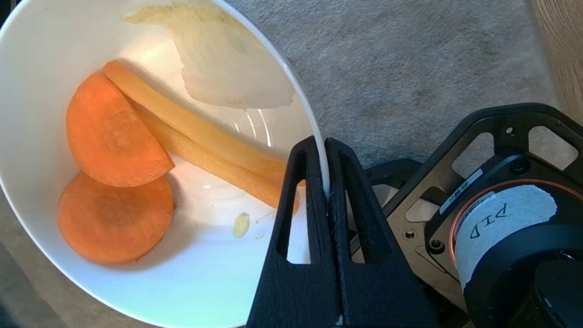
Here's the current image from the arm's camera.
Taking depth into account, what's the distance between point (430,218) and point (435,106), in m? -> 0.535 m.
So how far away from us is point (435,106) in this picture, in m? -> 0.750 m.
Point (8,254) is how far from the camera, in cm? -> 111.0 cm.
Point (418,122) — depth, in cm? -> 76.7 cm.
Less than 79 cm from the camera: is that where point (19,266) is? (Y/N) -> N.
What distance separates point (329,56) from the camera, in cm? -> 74.9 cm.
